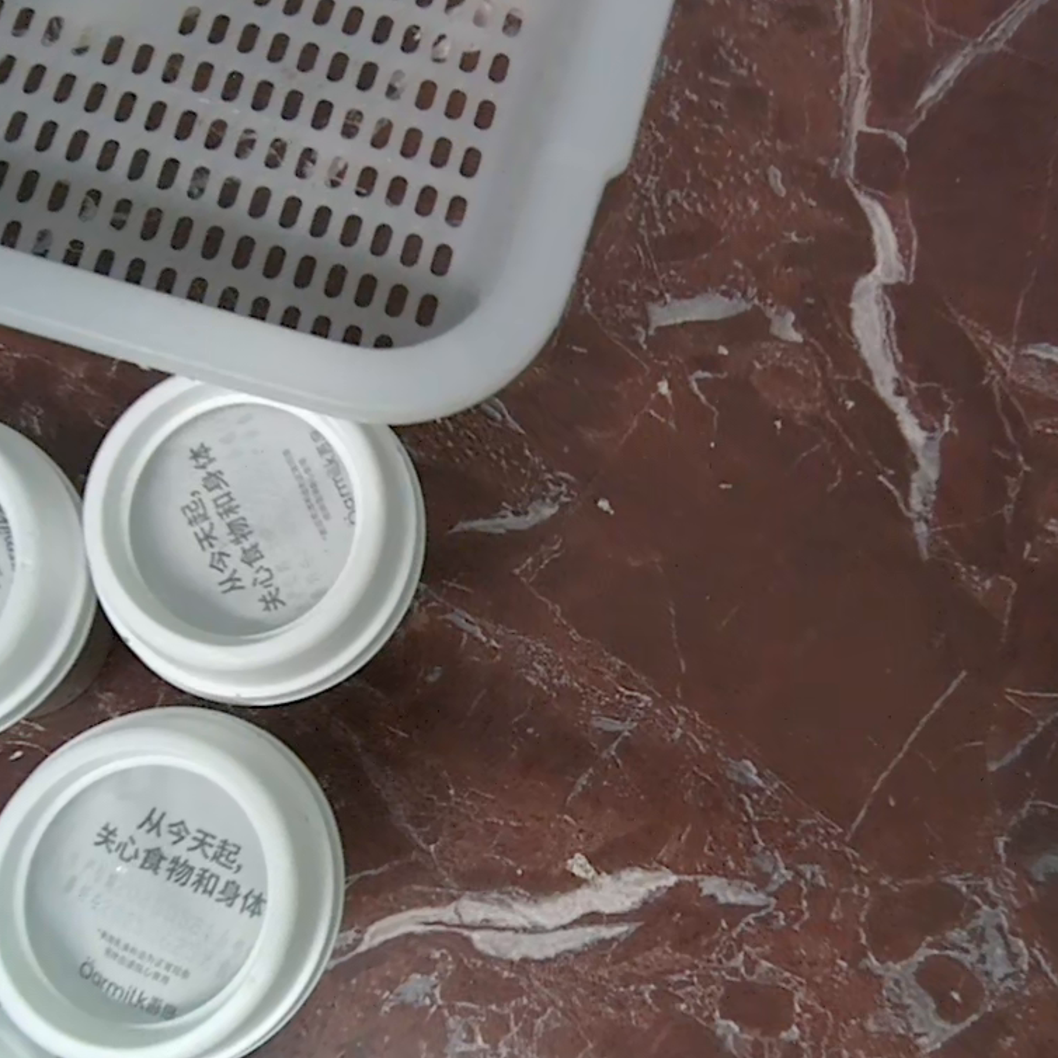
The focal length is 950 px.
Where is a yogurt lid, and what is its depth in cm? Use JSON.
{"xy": [162, 860], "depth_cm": 20.1}
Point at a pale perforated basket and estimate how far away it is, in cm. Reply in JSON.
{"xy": [209, 105], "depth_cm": 29.1}
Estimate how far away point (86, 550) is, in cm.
19.9
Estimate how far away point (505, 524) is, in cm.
28.7
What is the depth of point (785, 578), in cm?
29.0
